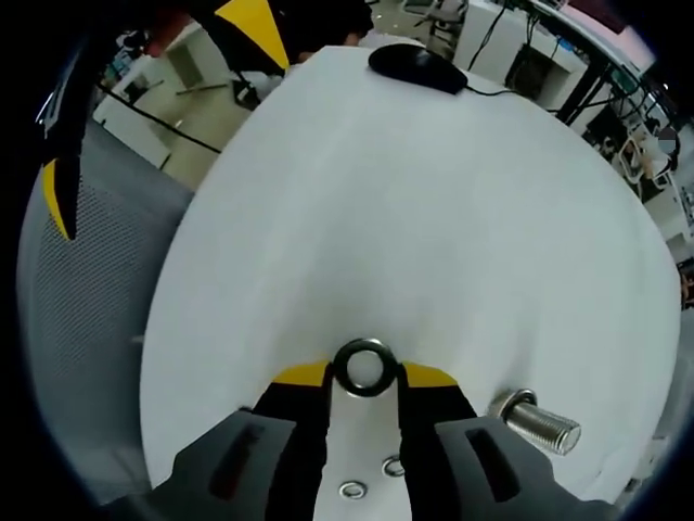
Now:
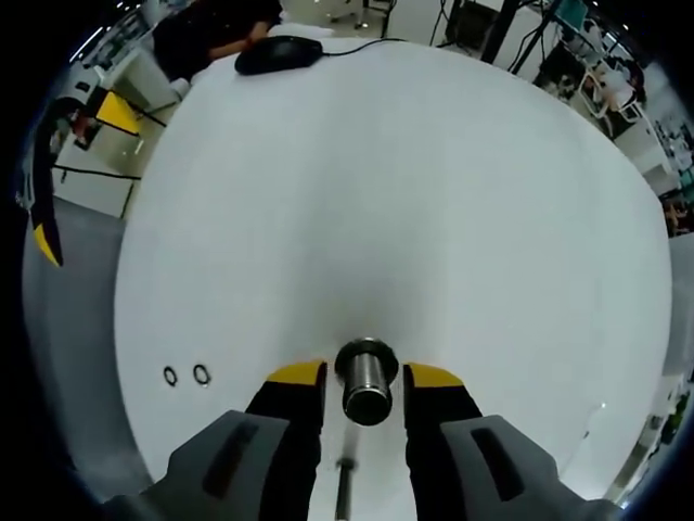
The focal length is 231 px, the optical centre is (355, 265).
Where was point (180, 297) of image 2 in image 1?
[293, 326]
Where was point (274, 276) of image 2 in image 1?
[446, 324]
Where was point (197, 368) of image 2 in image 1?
hidden
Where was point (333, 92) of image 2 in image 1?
[487, 134]
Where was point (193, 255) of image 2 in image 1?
[326, 274]
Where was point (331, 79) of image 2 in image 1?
[480, 118]
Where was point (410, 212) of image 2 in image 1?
[552, 279]
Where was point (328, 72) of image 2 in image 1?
[471, 107]
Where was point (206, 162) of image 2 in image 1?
[347, 156]
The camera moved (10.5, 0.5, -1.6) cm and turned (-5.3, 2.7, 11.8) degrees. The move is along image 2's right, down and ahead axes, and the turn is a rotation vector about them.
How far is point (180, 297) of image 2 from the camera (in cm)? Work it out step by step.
Same point in image 1: (293, 326)
Lens distortion: too large to triangulate
Estimated depth ≈ 14.5 cm
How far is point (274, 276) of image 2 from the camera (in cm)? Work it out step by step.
Same point in image 1: (446, 324)
Lens distortion: too large to triangulate
Estimated depth ≈ 14.6 cm
